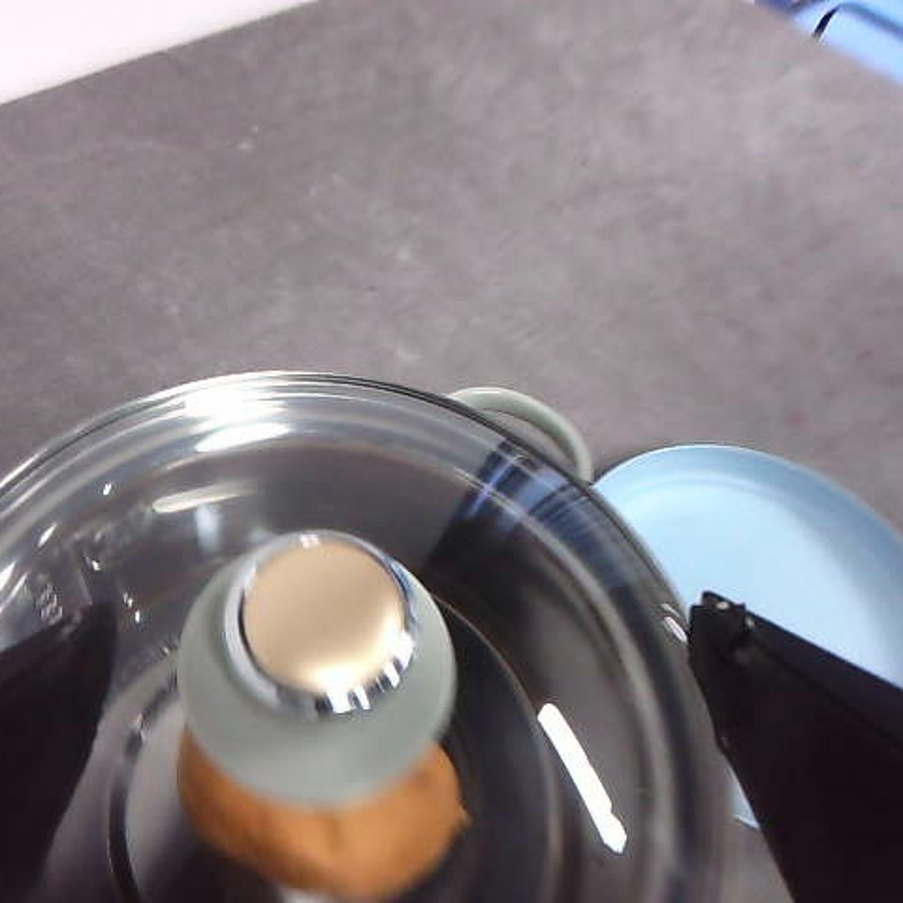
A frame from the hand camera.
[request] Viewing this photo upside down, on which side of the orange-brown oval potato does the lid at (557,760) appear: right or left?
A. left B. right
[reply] A.
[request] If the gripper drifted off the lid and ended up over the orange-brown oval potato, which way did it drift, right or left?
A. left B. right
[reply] A.
